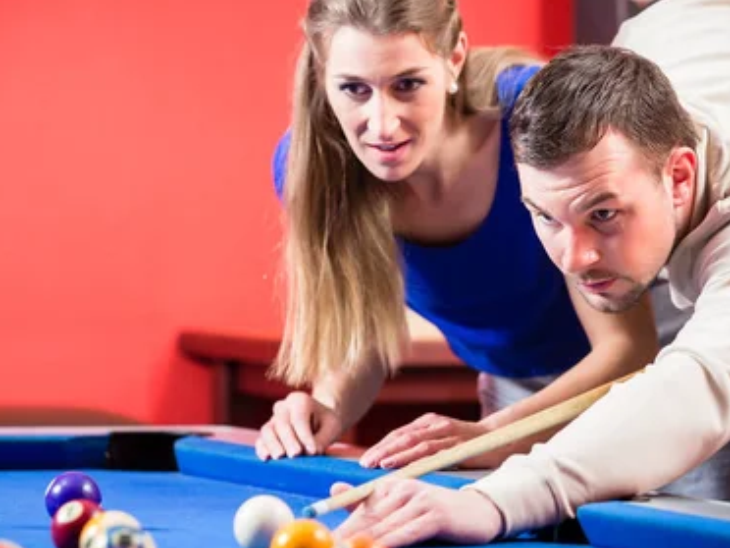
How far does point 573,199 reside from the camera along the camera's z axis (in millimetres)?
1921

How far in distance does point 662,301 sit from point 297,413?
0.85 meters

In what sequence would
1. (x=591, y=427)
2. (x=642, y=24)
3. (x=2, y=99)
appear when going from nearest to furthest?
(x=591, y=427)
(x=642, y=24)
(x=2, y=99)

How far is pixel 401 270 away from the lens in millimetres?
2680

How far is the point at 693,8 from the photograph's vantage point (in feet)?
8.25

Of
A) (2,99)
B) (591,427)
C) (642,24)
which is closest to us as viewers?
(591,427)

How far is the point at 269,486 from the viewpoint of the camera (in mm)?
2400

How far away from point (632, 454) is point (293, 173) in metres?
0.97

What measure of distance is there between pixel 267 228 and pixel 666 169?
2.71m

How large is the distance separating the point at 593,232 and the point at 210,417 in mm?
2628

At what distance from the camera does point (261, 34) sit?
4.59m

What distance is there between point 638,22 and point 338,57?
19.8 inches

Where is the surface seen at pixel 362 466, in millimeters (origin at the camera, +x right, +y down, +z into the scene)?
(-4, 267, 2251)

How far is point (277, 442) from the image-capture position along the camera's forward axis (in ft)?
8.08

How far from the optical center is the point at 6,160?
4430mm

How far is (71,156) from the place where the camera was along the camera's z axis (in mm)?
4472

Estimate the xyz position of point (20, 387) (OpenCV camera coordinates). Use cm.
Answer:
(-94, 31, 441)

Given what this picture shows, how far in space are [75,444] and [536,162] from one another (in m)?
1.11

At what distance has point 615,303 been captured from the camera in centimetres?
205

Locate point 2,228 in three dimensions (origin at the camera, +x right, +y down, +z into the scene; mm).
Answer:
(-994, -124, 4421)

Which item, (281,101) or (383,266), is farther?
(281,101)

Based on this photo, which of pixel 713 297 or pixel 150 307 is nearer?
pixel 713 297

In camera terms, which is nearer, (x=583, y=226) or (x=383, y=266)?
(x=583, y=226)
